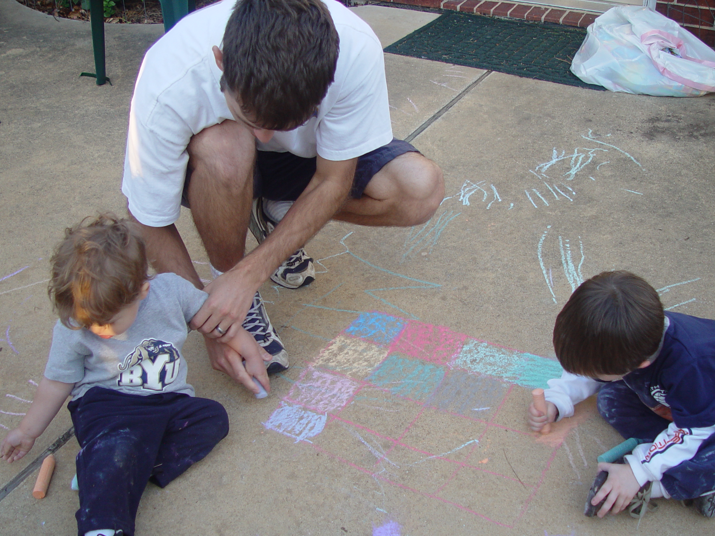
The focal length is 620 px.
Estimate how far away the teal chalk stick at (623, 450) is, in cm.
141.4
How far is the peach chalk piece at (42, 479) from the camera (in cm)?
138.4
